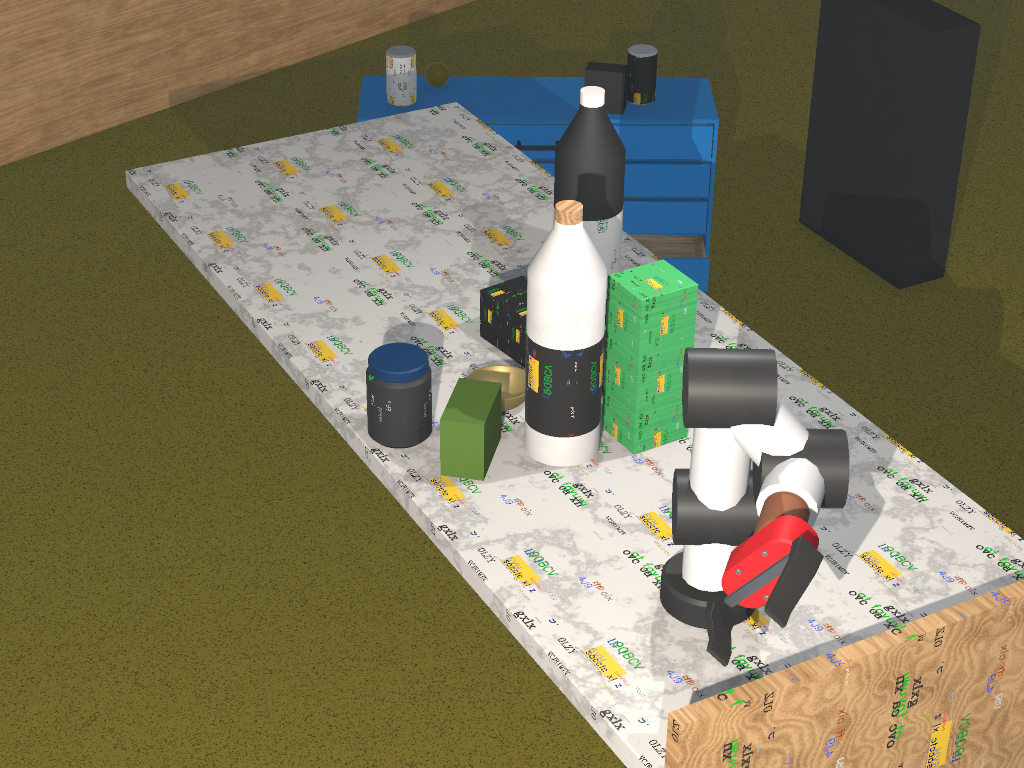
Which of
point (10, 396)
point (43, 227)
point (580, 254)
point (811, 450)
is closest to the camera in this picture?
point (811, 450)

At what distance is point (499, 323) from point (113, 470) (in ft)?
5.504

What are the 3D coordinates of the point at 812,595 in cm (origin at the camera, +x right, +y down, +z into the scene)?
(31.4, 22.1, 202.0)

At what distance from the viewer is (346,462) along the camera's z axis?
3915 mm

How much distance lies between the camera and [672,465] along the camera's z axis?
2.223 metres

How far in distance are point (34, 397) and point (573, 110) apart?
1326mm

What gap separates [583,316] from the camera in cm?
211.9

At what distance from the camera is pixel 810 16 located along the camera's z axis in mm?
6078

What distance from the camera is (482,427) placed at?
2.154 metres

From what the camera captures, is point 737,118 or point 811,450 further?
point 737,118

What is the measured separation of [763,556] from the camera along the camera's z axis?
1720 mm

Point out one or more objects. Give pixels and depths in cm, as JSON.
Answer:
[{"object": "bottle", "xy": [565, 343], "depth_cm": 213.2}, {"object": "box", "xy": [647, 354], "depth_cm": 217.6}]

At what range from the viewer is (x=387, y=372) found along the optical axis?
86.25 inches

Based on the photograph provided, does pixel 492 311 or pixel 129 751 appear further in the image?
pixel 129 751

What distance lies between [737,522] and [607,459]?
344 mm

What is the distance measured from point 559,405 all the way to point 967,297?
101.55 inches

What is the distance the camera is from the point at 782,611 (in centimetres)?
164.4

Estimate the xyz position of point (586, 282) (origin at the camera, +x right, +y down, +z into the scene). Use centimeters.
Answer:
(8.1, -11.0, 210.0)
